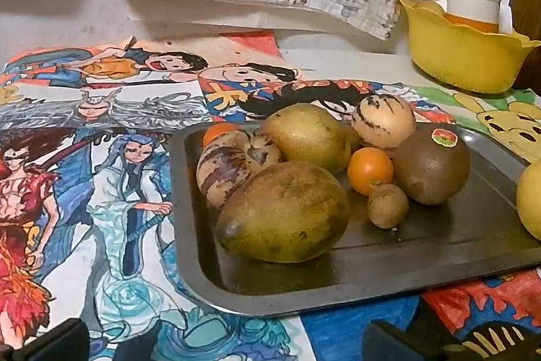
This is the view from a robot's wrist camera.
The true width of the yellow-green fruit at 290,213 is 6 cm.
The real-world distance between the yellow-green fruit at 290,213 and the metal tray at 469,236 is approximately 14 cm.
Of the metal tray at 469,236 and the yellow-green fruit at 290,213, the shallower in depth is the yellow-green fruit.
